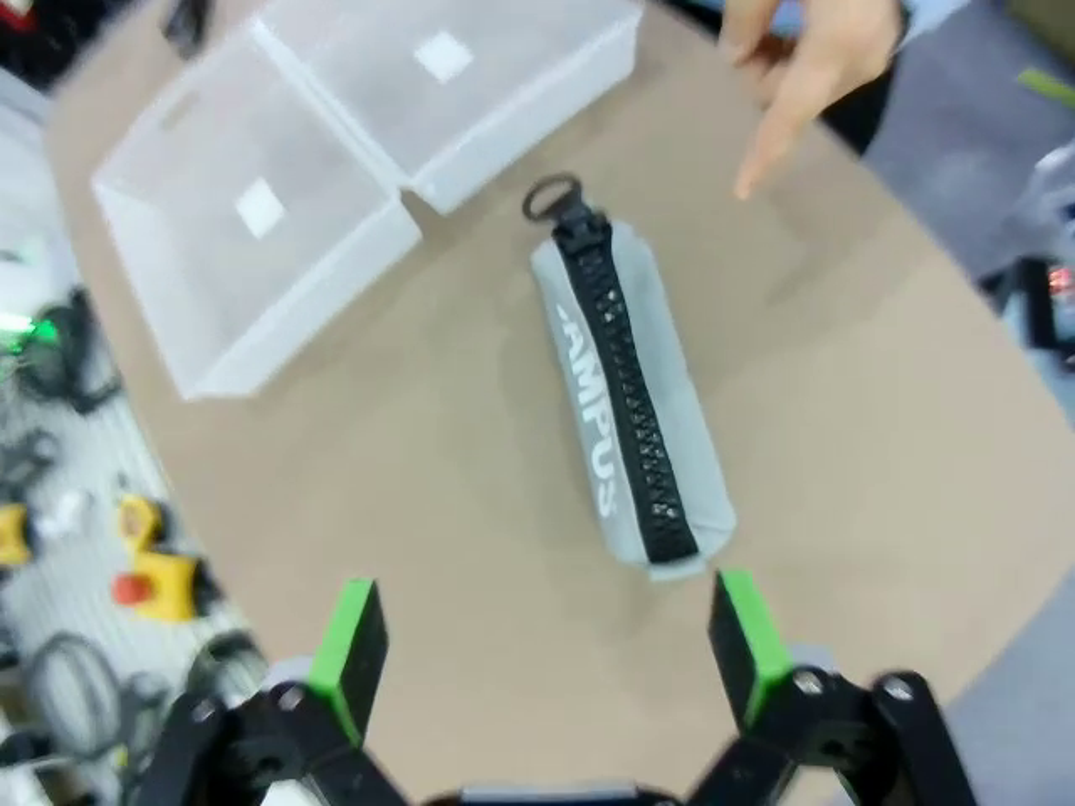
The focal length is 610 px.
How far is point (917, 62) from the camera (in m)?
1.266
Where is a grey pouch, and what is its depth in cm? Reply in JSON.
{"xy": [665, 512], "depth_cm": 30.4}
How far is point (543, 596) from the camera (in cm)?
39.7
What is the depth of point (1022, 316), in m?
0.759
